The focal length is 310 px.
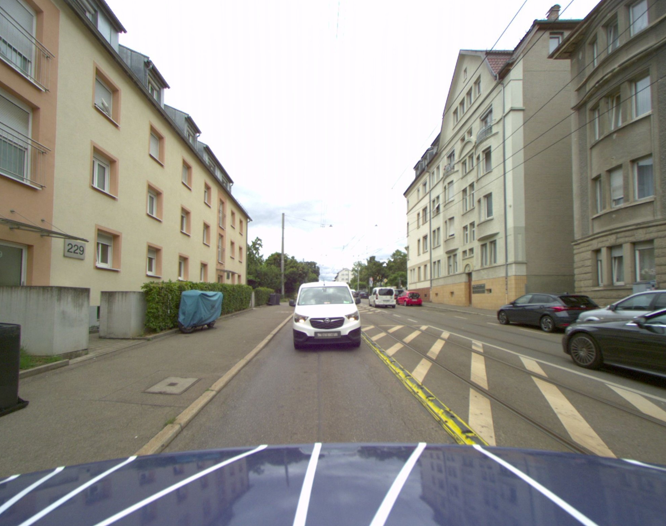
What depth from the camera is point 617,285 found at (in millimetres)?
13399

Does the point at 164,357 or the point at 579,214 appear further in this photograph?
the point at 579,214

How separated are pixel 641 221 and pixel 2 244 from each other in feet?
65.8

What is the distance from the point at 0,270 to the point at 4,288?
460 mm

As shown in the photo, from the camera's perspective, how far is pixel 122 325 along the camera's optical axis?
25.3 feet

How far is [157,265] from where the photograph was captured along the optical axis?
1381cm

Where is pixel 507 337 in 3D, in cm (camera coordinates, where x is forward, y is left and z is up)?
(1113, -617, -271)

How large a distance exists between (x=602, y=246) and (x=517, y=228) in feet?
20.7

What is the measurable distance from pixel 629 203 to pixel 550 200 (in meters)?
7.76

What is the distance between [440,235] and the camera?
32.6 meters

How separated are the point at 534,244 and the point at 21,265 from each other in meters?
23.8

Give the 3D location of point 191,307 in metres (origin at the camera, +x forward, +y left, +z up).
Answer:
(9.27, 4.42, -1.40)

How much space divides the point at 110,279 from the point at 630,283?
19.4 metres

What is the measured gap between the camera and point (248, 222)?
31.2m

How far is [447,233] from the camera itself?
29200mm

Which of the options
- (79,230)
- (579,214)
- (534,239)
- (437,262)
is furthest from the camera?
(437,262)

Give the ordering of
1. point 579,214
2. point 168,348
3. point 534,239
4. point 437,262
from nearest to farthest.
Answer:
point 168,348
point 579,214
point 534,239
point 437,262

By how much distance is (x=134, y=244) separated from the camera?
11880mm

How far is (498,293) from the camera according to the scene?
69.3 feet

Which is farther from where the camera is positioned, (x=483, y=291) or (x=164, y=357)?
(x=483, y=291)

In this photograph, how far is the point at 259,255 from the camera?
41.2m

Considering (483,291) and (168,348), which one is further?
(483,291)

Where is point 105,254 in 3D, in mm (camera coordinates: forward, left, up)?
(10720, 8164, 277)
